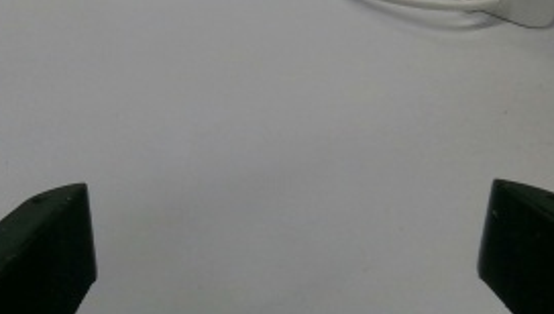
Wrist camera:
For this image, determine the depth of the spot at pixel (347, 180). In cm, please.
21.5 centimeters.
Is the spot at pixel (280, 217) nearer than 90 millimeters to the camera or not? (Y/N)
N.
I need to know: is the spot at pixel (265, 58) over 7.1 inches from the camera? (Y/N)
Y.
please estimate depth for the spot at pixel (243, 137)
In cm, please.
23.0 centimeters.
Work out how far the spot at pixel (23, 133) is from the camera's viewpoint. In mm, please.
217 millimeters.
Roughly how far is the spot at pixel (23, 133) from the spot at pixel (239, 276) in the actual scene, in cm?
13.7 centimeters.
